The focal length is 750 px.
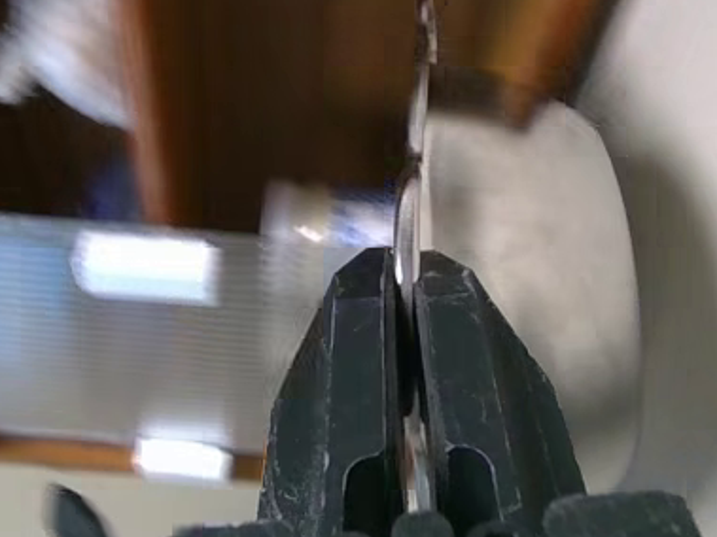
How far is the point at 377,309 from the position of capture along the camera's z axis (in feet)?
0.30

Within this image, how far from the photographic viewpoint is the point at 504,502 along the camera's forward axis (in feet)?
0.23

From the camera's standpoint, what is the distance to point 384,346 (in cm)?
8.7

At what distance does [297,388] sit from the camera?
0.08 metres

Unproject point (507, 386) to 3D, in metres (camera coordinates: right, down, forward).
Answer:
(0.016, 0.012, 0.081)

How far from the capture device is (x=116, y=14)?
0.959 feet

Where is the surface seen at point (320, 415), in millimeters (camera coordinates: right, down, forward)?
(-4, 15, 79)

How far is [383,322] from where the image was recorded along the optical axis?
9.0 centimetres

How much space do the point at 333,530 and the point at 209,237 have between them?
1.063 feet

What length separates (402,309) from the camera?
0.10 m

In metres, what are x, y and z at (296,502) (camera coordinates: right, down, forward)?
(-0.006, 0.022, 0.072)

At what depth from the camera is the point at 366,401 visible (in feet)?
0.26

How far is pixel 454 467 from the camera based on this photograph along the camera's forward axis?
76 mm
